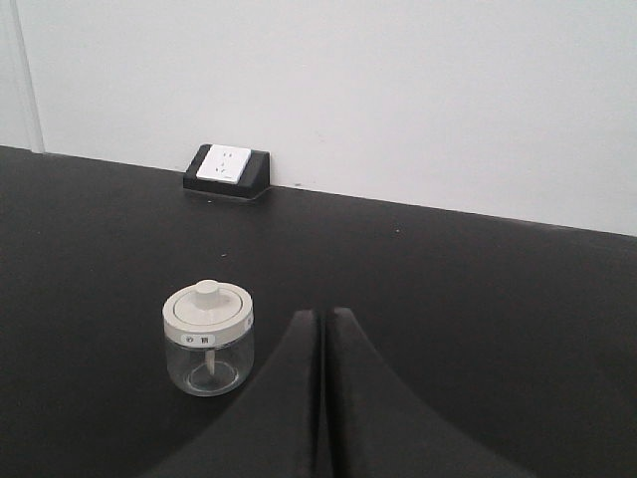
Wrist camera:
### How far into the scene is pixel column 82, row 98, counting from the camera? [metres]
Approximately 1.070 m

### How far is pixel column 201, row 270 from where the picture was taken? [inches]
Approximately 26.6 in

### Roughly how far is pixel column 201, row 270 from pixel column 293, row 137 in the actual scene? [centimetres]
Approximately 37.0 cm

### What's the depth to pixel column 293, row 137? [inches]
Approximately 37.2 in

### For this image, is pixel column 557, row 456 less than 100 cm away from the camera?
Yes

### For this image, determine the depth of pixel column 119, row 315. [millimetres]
Approximately 579 mm

